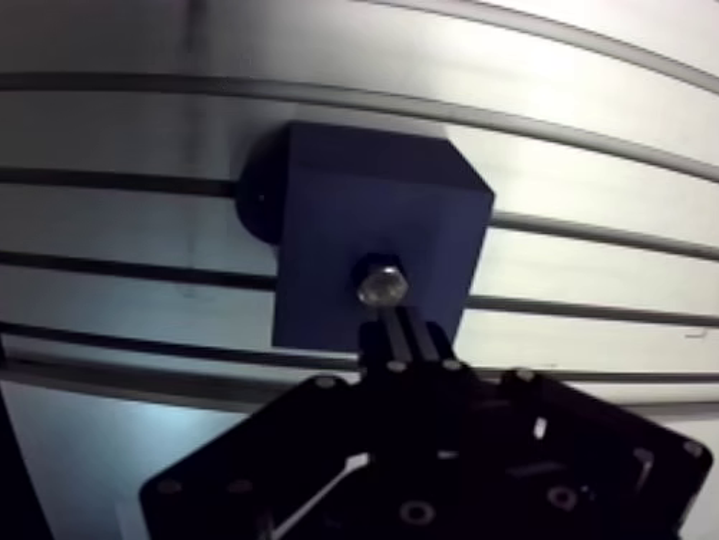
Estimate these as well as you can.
**What's the depth to the blue block at column 327, row 201?**
Around 190 mm

